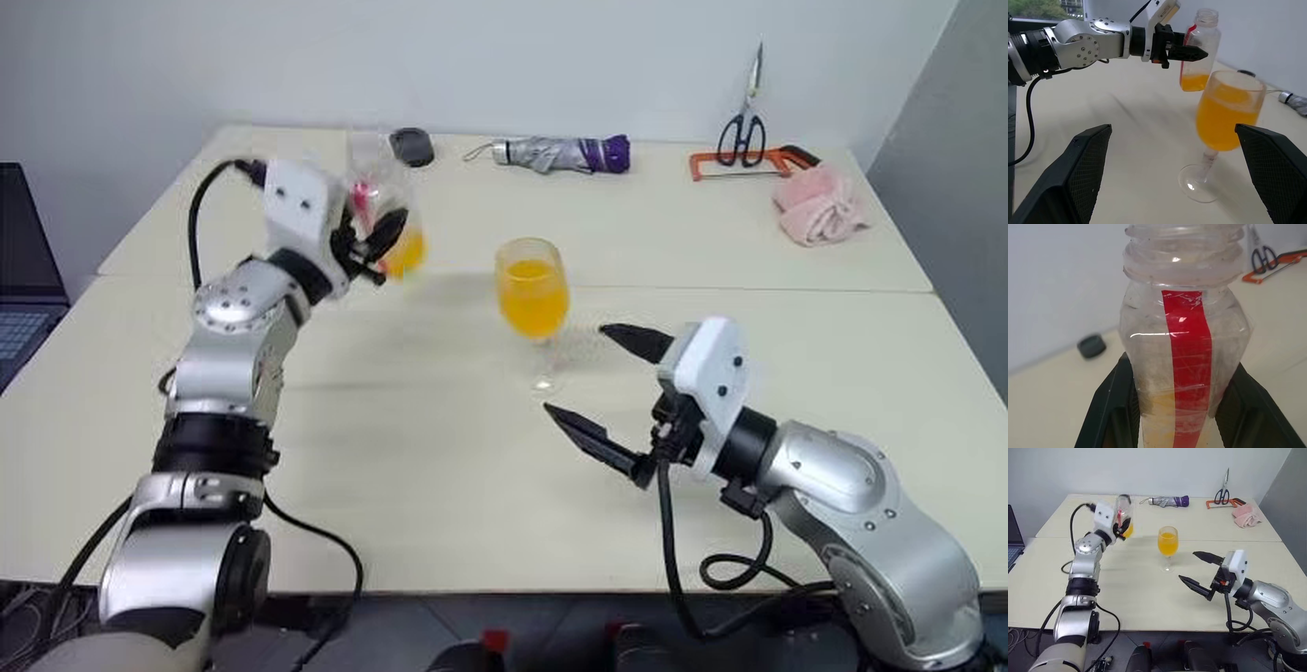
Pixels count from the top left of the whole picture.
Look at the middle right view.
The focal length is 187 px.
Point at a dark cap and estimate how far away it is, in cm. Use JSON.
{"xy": [1092, 346], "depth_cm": 42.3}
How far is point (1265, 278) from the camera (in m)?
0.540
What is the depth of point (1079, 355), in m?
0.450
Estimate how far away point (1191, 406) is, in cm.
6.6
